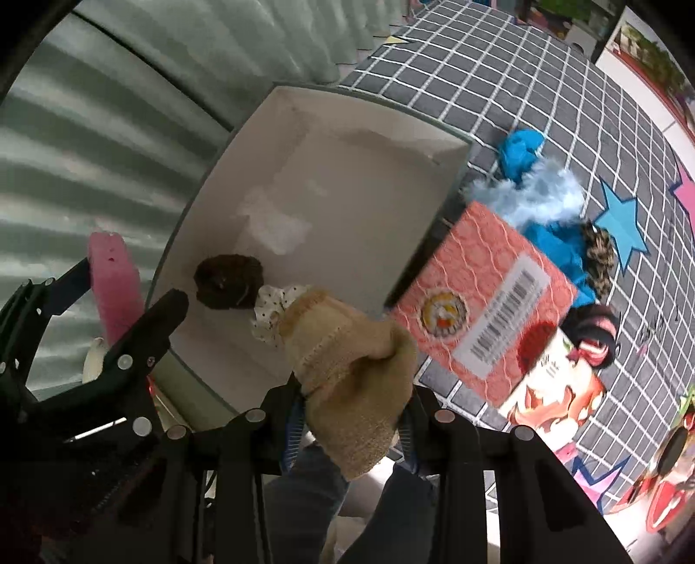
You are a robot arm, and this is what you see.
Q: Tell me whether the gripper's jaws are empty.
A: No, they hold a tan fabric item.
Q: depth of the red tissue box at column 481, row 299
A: 11.4 cm
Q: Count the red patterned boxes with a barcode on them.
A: One
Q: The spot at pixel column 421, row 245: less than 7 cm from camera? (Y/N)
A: N
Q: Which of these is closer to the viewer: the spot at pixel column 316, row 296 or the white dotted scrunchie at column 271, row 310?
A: the spot at pixel column 316, row 296
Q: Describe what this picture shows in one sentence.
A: A black gripper holds a tan fabric item over a pale open bin, beside a grid-patterned surface with a red patterned box, blue fabric items and star shapes.
